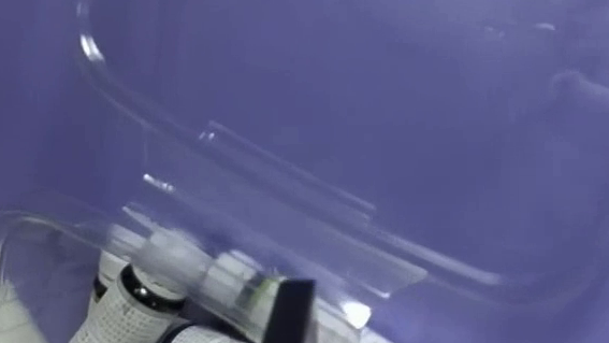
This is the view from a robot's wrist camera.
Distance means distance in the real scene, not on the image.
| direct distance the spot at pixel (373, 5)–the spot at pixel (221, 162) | 80 mm |
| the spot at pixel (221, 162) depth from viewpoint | 281 mm |
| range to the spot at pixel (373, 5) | 238 mm |
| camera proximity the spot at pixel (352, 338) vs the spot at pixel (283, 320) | the spot at pixel (283, 320) |
